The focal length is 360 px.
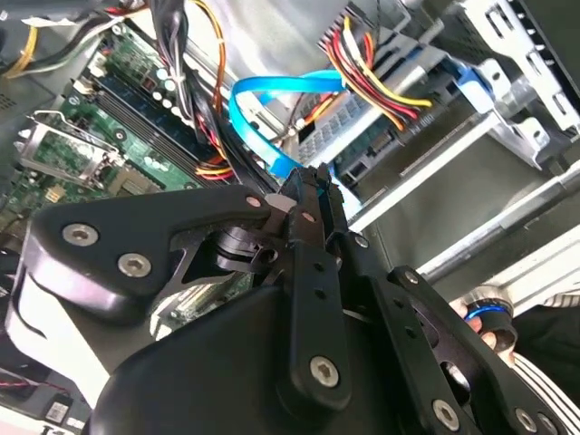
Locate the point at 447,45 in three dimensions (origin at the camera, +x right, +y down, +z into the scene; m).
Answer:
(0.073, -0.079, 0.164)

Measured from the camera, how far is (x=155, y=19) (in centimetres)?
19.7

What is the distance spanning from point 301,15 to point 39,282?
0.275 meters

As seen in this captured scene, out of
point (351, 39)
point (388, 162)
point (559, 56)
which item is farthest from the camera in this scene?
point (388, 162)

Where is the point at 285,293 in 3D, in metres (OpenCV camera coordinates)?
(-0.001, 0.018, 0.083)

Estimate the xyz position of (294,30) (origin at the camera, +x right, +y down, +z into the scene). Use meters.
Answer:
(0.005, -0.146, 0.282)

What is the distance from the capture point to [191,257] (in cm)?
9.9

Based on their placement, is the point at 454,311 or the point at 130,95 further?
the point at 130,95

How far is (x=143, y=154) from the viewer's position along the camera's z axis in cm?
32.1

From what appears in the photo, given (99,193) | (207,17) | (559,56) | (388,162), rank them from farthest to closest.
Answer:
(99,193) > (207,17) > (388,162) > (559,56)

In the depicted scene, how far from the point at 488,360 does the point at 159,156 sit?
298mm

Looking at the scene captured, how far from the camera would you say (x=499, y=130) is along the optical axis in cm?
19.3

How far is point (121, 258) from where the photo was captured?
6.9 cm

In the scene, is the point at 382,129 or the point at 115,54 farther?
the point at 115,54

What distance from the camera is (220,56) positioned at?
0.267 meters

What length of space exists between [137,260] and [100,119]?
0.283 metres

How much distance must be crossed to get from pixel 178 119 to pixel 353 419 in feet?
0.920

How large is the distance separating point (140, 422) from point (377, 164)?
0.153 m

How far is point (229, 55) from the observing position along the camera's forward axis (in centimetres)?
29.2

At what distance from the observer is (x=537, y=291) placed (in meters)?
0.429

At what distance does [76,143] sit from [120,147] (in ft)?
0.123

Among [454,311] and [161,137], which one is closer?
[454,311]

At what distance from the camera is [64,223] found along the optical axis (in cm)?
7.0
